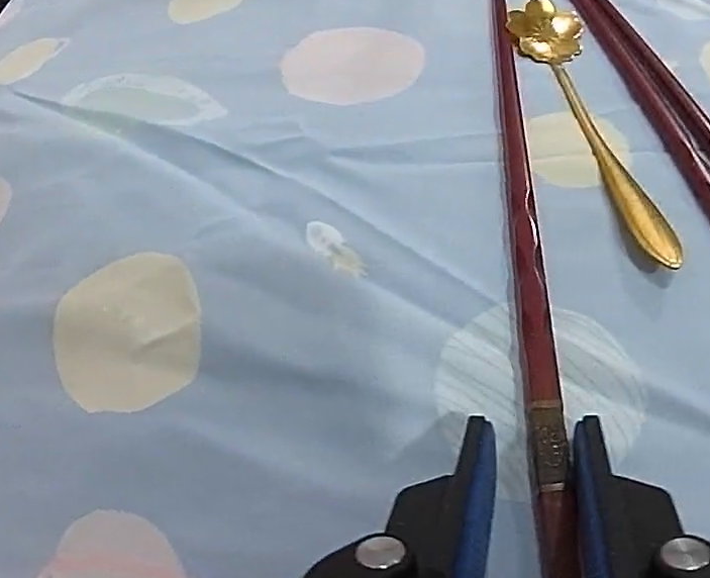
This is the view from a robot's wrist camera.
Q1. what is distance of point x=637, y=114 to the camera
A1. approximately 6.9 inches

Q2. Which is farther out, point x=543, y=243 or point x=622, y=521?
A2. point x=543, y=243

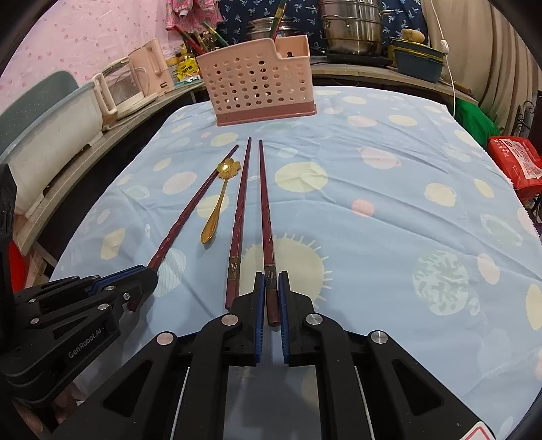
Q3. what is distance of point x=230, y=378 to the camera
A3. approximately 3.9 inches

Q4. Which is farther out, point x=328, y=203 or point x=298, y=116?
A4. point x=298, y=116

